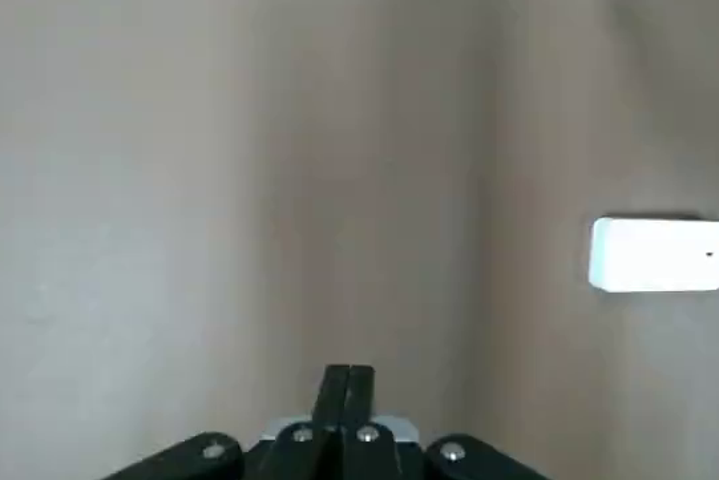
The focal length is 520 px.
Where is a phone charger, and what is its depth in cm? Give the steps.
Location: (639, 254)
Endpoints: (659, 220), (659, 290)
Span in the image = 290 − 220 = 70 px
True span ≈ 8.7 cm
Distance from the camera = focal length × true span ÷ span in the image = 520 × 8.7 ÷ 70 = 64.6 cm
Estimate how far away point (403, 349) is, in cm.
57.8
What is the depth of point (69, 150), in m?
0.468
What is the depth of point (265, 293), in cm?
53.0
